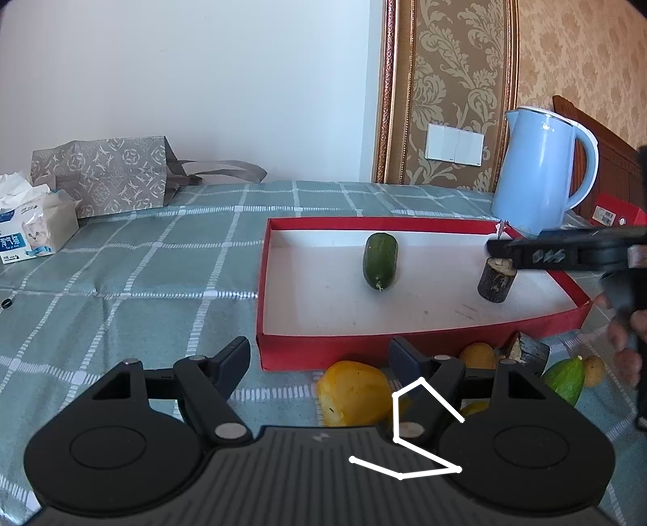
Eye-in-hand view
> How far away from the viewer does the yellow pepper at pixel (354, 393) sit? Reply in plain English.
About 0.152 m.
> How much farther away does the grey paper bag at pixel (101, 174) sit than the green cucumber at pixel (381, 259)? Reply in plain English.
Close to 0.120 m.
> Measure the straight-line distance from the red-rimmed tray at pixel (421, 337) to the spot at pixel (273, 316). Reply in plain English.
About 0.116 m apart.
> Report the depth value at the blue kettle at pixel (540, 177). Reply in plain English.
The depth is 0.420 m.
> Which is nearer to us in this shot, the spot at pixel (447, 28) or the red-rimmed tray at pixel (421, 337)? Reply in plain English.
The red-rimmed tray at pixel (421, 337) is nearer the lens.
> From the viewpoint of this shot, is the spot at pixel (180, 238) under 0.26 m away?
No.
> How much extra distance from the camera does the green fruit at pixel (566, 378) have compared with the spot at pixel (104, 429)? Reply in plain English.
Looks like 0.064 m.
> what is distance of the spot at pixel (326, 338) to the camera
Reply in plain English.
Depth: 0.175 m.
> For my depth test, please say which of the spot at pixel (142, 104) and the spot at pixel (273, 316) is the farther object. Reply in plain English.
It's the spot at pixel (142, 104).
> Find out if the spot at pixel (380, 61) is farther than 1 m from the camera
No.
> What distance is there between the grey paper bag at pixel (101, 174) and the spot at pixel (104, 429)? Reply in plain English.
The distance is about 0.500 m.
